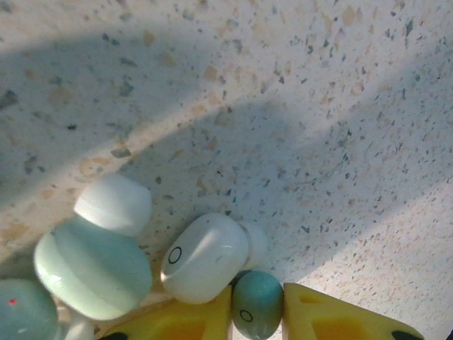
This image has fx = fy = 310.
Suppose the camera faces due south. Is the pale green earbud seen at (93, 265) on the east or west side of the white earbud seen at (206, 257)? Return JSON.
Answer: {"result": "east"}
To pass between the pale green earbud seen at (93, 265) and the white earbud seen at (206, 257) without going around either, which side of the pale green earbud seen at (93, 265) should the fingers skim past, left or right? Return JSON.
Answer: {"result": "right"}
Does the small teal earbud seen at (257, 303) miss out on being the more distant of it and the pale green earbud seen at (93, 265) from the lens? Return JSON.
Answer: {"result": "no"}
